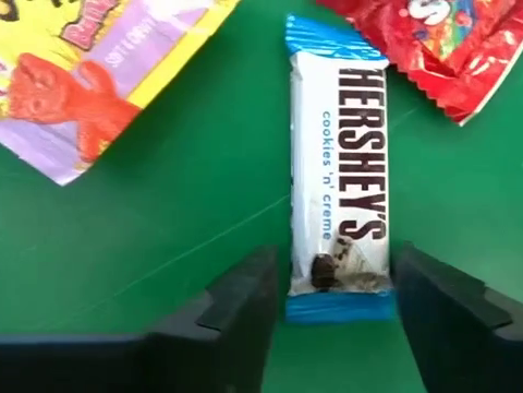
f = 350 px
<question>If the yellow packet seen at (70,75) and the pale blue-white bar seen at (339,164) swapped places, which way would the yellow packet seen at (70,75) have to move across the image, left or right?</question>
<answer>right</answer>
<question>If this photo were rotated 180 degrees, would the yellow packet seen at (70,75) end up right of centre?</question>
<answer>yes</answer>
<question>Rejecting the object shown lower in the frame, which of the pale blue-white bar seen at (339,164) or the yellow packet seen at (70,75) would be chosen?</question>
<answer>the yellow packet</answer>
